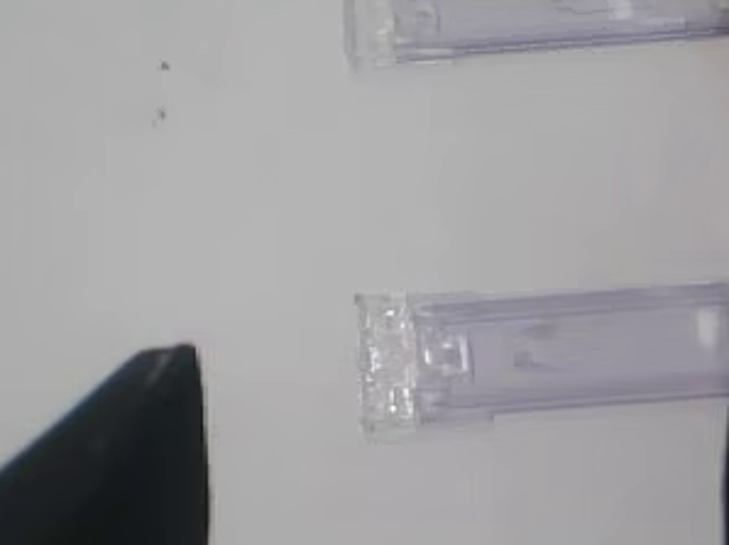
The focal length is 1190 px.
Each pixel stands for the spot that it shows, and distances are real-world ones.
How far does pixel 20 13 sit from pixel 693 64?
230 mm

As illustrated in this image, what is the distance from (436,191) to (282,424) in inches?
3.33

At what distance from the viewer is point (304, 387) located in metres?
0.342

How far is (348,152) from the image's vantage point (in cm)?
37.8

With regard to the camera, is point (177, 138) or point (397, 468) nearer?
point (397, 468)

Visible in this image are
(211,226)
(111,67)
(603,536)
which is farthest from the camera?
(111,67)

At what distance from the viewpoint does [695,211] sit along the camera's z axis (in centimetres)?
35.7

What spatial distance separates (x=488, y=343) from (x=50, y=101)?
0.166 metres

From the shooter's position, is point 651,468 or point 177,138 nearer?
point 651,468

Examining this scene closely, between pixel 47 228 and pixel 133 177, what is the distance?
0.096 ft

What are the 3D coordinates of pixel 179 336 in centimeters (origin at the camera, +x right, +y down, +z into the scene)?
(-5.2, 1.7, 35.2)

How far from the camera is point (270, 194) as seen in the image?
0.373 meters

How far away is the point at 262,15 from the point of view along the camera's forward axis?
0.408m

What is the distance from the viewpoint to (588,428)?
1.078 ft

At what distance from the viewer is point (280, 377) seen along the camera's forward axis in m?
0.343

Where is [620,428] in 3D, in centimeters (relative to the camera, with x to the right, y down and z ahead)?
(6.9, 4.2, 32.8)

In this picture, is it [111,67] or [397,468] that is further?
[111,67]

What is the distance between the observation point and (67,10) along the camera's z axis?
0.416m

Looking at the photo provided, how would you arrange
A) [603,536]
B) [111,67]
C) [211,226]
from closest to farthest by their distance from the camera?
[603,536] < [211,226] < [111,67]

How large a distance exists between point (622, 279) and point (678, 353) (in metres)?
0.027

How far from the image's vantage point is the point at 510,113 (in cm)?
38.0

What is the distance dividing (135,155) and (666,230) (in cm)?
16.7

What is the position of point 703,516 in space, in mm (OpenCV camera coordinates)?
(87, 62, 314)
